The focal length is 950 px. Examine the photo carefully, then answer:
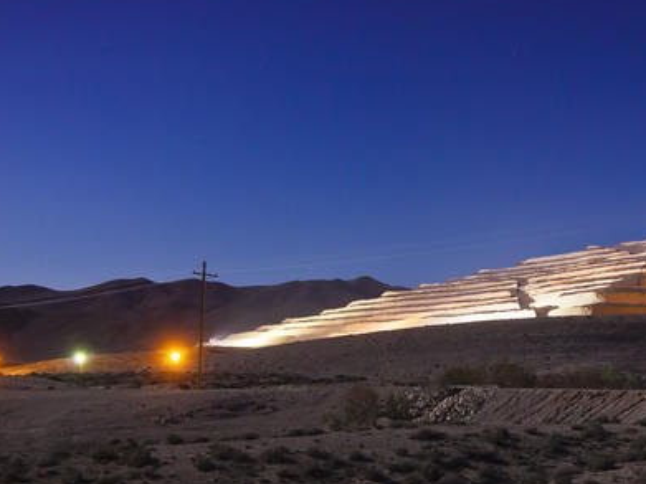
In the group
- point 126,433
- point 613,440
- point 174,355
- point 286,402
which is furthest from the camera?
point 174,355

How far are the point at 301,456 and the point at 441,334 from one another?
43730 mm

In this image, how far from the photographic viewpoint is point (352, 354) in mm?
68647

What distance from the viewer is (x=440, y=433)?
1112 inches

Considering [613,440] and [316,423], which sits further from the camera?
[316,423]

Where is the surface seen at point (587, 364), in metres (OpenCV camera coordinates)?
(15.77, 7.36, 55.55)

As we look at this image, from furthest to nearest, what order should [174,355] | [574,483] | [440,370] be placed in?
[174,355]
[440,370]
[574,483]

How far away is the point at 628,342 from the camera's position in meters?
60.8

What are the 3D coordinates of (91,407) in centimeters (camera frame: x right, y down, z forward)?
(-993, 719, 4306)

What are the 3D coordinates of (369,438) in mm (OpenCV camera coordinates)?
(1379, 5788, 28087)

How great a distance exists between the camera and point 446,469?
2412 centimetres

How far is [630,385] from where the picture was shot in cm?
4551

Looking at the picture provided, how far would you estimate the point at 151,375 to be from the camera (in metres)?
65.1

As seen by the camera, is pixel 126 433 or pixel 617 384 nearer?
pixel 126 433

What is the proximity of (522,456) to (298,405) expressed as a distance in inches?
757

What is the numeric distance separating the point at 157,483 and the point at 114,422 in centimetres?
1612

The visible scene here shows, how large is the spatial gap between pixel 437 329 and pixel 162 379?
20542 mm

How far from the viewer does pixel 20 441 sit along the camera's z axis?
3434cm

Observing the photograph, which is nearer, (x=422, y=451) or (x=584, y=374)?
(x=422, y=451)

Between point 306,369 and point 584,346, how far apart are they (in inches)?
760

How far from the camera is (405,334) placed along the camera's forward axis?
2791 inches

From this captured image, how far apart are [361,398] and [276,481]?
14.9 metres

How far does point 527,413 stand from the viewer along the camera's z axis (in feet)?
124
